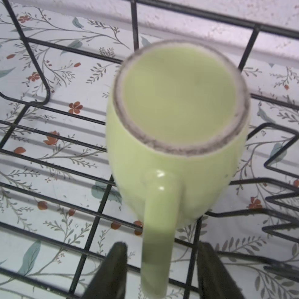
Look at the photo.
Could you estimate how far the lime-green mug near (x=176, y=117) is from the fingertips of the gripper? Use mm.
60
